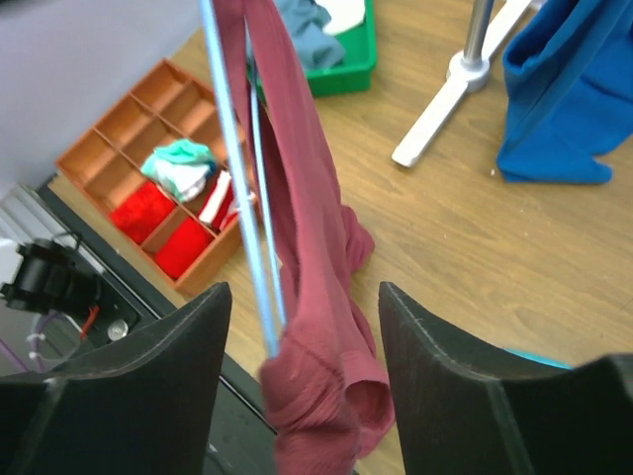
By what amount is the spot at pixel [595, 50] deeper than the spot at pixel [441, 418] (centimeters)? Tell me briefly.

26.3 cm.

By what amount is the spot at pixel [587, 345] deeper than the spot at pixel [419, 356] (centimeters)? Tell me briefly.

34.4 cm.

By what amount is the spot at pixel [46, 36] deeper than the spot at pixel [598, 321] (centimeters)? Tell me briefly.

18.0 cm.

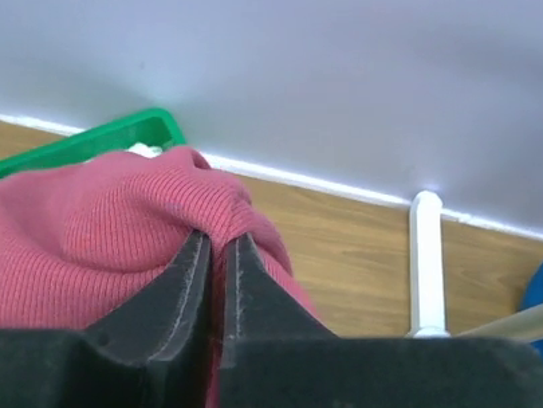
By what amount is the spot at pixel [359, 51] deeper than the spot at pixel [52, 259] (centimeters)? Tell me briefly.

30.8 cm.

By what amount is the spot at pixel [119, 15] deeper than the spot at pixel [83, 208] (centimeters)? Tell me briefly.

29.7 cm.

